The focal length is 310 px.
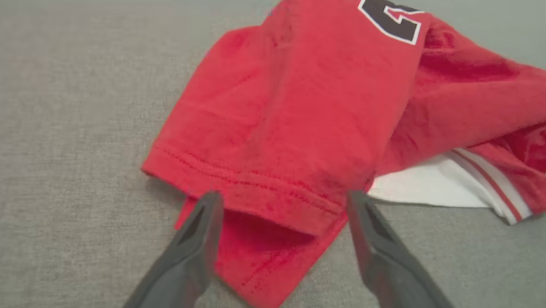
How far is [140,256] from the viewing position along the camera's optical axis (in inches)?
5.49

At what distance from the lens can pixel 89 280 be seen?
129 millimetres

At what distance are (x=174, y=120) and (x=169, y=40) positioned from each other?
0.135m

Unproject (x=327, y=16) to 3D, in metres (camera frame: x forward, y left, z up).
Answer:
(0.187, -0.032, 0.080)

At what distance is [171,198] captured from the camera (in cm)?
16.1

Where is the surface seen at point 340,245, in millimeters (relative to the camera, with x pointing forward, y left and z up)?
(164, -37, -50)

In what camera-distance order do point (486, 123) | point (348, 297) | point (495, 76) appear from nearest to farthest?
1. point (348, 297)
2. point (486, 123)
3. point (495, 76)

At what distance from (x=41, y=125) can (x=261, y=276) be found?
0.479 ft

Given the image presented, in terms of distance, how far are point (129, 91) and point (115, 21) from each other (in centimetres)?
10.7

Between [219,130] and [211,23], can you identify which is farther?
[211,23]

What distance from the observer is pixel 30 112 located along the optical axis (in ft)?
0.594

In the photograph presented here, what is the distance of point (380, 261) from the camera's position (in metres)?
0.074

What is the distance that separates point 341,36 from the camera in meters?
0.180

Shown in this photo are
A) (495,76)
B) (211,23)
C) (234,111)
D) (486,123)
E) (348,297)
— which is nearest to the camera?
(348,297)

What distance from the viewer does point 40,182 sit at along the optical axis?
15.3 centimetres

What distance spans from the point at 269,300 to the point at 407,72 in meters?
0.144

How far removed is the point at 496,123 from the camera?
0.654 ft

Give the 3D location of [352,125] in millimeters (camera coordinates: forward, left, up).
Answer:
(148, -38, 13)

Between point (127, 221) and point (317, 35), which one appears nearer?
point (127, 221)

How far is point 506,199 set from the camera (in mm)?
200

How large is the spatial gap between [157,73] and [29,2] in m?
0.153

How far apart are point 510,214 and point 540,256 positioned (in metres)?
0.035

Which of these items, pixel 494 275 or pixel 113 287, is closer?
pixel 113 287
